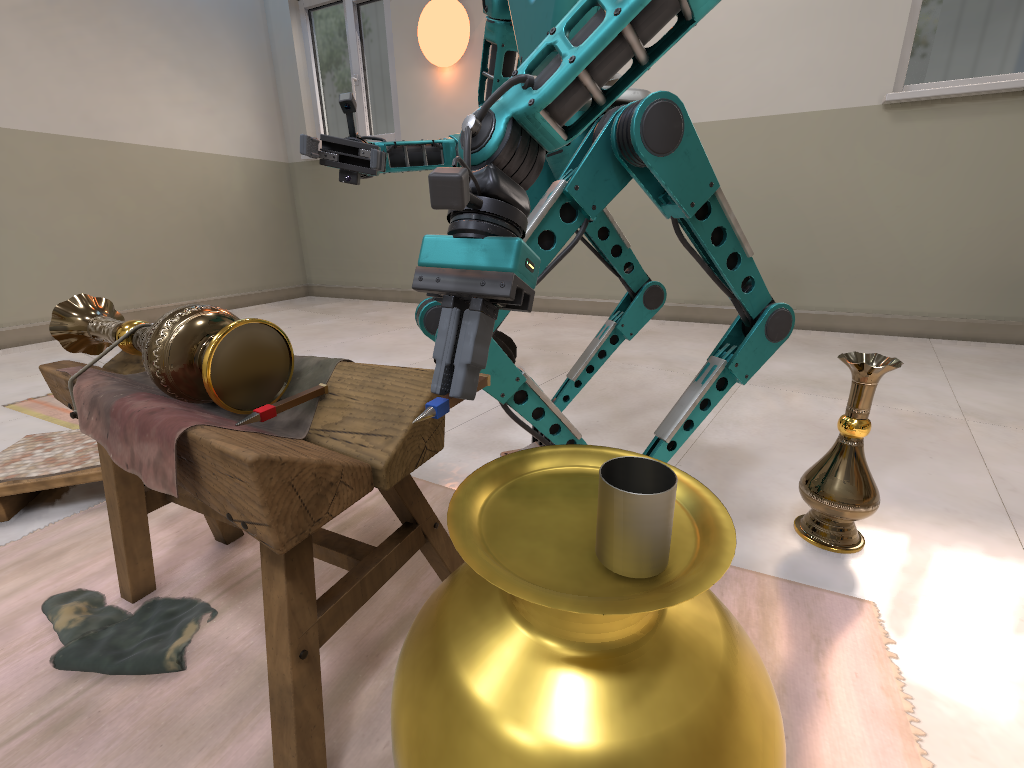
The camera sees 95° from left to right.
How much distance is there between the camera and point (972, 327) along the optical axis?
6.876 feet

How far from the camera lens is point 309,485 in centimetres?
40.5

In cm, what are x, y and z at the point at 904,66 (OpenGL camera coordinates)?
(169.3, 136.9, -201.1)

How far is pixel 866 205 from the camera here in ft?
7.019

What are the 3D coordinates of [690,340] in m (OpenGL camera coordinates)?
(0.847, 0.206, -2.213)

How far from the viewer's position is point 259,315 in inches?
119.15

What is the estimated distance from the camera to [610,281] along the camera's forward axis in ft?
9.019

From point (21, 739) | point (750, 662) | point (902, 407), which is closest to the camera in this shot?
point (750, 662)

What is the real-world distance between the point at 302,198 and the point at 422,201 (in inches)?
43.98

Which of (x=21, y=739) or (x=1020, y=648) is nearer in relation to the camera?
(x=21, y=739)

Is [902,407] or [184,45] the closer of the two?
[902,407]

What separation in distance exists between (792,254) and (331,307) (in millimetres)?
2835

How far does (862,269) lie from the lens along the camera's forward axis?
2216 mm

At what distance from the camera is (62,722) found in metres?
0.537

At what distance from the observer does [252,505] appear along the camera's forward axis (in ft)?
1.240

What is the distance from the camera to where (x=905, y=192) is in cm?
206.8

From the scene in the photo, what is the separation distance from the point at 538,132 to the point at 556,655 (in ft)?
1.338

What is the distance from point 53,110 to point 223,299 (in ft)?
3.986

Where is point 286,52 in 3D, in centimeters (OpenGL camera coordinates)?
(-157.0, 230.8, -324.7)

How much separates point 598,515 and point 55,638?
2.654 feet

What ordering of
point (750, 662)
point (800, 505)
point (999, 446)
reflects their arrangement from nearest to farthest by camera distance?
point (750, 662), point (800, 505), point (999, 446)

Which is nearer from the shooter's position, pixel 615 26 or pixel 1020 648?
pixel 615 26

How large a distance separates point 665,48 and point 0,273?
3195mm
